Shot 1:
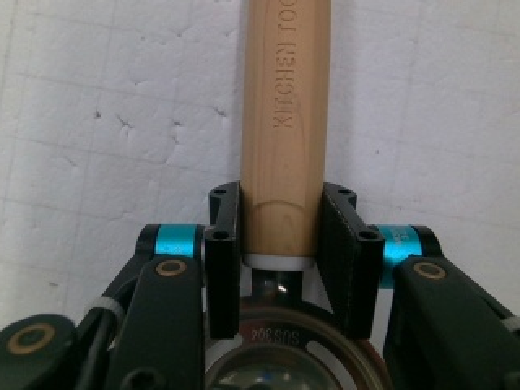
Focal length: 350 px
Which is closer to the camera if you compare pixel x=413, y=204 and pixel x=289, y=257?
Pixel x=289, y=257.
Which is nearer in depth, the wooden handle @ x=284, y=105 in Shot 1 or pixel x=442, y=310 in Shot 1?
Pixel x=442, y=310 in Shot 1.
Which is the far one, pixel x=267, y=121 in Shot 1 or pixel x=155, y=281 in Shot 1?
Pixel x=267, y=121 in Shot 1.
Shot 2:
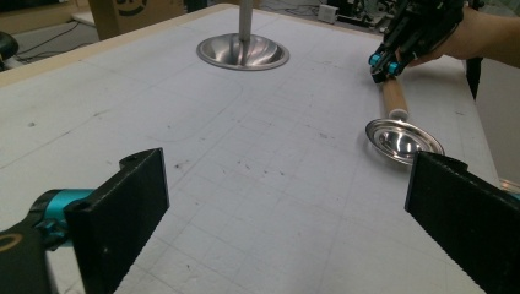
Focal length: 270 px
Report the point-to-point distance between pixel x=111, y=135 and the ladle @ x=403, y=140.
28.5 centimeters.
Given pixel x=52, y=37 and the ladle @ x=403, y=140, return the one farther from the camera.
Pixel x=52, y=37.
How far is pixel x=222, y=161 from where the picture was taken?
23.6 centimeters.
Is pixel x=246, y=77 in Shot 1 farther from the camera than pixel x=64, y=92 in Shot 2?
No.
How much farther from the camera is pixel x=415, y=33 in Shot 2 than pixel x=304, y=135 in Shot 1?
26.4 centimeters.
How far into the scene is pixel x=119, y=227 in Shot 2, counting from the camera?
6.7 centimeters.
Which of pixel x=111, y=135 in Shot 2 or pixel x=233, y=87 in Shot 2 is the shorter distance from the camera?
Pixel x=111, y=135 in Shot 2.
